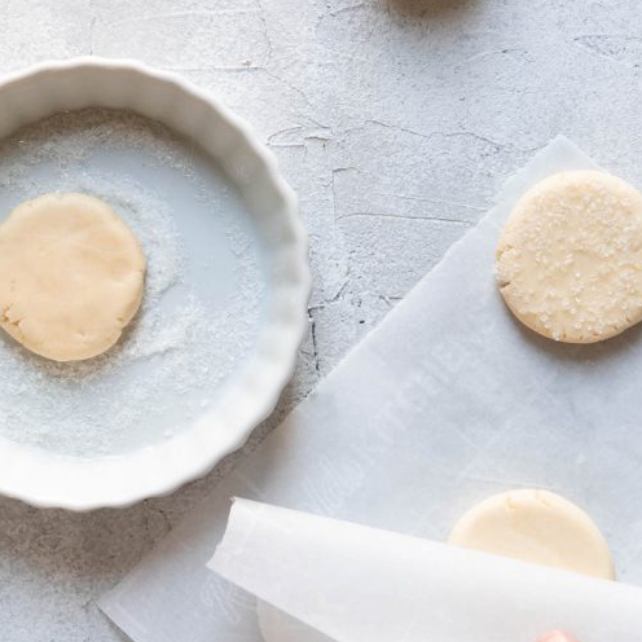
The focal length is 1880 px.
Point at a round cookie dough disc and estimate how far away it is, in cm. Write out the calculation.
Position in the image: (583, 256)
Opposite edges: (520, 321), (641, 193)
Apparent span = sqrt((641 - 520)**2 + (321 - 193)**2) = 176 px
Actual span ~ 5.2 cm
Depth = focal length * actual span / apparent span = 1880 * 5.2 / 176 = 55.5 cm
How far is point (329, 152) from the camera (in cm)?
56.9
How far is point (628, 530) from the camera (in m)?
0.556
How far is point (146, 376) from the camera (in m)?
0.564
